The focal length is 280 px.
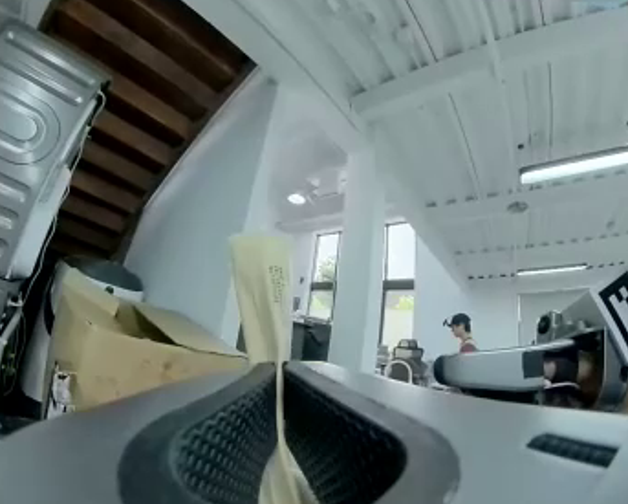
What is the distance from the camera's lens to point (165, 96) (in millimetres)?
1505

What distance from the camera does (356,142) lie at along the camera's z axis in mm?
2003

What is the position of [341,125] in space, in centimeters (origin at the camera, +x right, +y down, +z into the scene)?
(21.2, -89.0, 185.3)

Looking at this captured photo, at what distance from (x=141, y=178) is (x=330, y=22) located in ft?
5.680

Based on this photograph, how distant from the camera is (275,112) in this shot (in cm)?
149.8

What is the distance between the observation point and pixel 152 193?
1.926m

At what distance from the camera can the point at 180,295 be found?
138.7 cm

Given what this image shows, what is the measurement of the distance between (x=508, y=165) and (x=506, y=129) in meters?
0.769

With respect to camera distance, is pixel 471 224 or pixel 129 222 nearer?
pixel 129 222

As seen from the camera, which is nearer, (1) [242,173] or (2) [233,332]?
(2) [233,332]

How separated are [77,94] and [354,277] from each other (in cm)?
173.2

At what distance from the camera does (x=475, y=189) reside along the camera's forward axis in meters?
2.819

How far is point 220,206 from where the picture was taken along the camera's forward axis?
1.450 m

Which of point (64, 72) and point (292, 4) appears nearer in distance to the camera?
point (64, 72)

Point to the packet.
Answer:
(262,290)

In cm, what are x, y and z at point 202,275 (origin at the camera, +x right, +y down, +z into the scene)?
(-56.2, 12.7, 132.3)

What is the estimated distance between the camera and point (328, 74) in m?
1.598

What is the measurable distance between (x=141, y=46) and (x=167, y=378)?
177.6 cm
